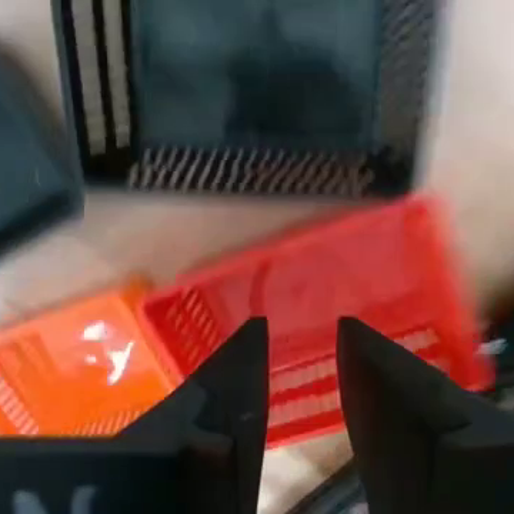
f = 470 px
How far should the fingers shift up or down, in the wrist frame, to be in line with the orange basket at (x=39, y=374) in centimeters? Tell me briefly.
13.4 centimeters down.
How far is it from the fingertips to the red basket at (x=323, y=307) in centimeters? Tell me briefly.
17.3 centimeters in a straight line.
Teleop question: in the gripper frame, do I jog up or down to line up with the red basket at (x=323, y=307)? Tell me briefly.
You'd move down.
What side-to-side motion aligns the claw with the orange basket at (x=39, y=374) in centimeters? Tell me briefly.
Roughly 16.7 centimeters to the left.
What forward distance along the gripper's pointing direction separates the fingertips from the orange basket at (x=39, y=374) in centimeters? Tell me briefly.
Looks like 17.4 centimeters.
